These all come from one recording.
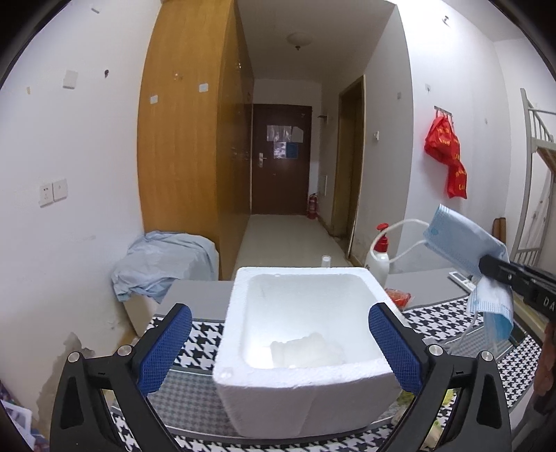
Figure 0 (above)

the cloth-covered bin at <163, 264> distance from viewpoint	41.5 in
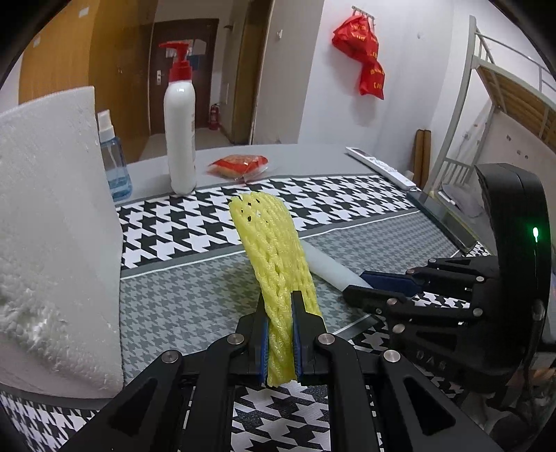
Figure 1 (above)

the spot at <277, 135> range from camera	58.7 in
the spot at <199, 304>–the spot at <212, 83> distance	148.9 in
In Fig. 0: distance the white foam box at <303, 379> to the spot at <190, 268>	42.4 in
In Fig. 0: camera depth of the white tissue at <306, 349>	12.1 in
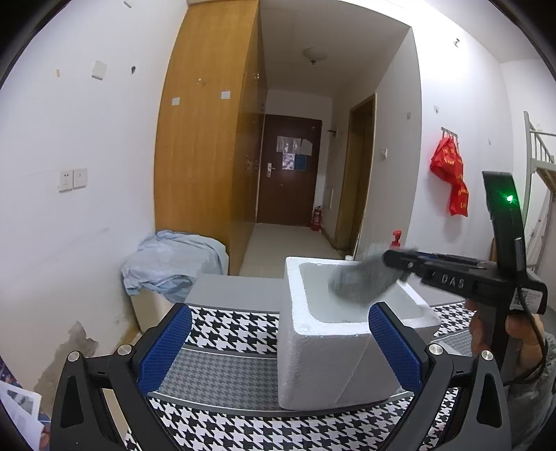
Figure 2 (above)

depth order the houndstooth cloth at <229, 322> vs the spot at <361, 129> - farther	the spot at <361, 129>
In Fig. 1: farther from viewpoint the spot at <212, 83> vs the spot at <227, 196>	the spot at <212, 83>
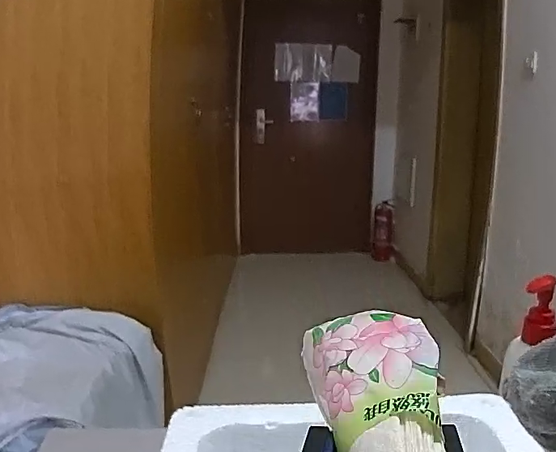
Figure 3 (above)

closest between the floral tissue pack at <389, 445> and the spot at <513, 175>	the floral tissue pack at <389, 445>
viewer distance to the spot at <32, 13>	47.6 in
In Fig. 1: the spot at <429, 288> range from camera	5.5 in
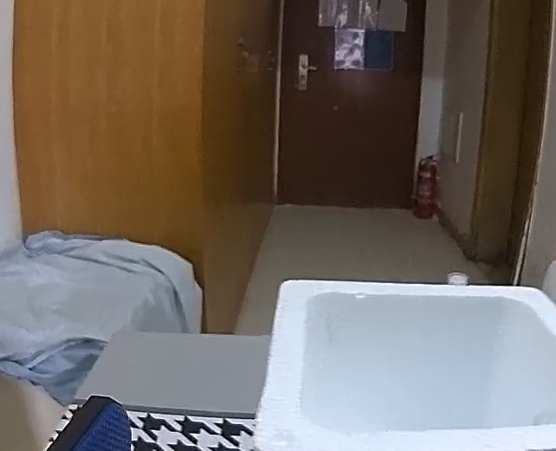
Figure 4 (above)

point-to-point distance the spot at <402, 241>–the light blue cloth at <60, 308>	97.0 in
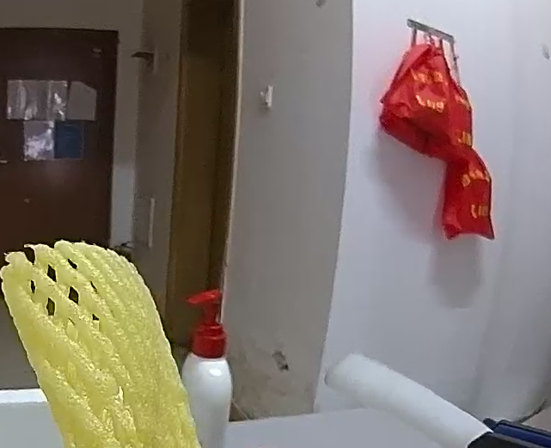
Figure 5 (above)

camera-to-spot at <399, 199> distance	64.0 in
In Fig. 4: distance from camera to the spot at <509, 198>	110.2 in
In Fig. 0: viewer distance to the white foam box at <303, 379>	5.1 in
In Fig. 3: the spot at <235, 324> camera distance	103.7 in
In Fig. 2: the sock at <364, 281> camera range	9.5 in
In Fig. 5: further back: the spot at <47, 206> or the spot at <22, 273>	the spot at <47, 206>
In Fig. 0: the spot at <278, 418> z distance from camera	5.7 in
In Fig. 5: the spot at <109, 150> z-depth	148.7 in
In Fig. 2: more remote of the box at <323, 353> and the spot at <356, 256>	the spot at <356, 256>
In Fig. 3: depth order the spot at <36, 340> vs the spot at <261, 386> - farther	the spot at <261, 386>
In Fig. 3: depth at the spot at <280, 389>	77.4 in
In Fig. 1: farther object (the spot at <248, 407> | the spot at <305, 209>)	the spot at <305, 209>
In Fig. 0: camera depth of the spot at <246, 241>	107.8 in
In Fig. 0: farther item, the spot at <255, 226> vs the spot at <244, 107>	the spot at <255, 226>
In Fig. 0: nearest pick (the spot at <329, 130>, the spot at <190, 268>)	the spot at <190, 268>
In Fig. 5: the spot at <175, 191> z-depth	115.1 in
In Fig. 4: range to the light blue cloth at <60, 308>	46.5 in
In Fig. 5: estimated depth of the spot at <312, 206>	66.6 in
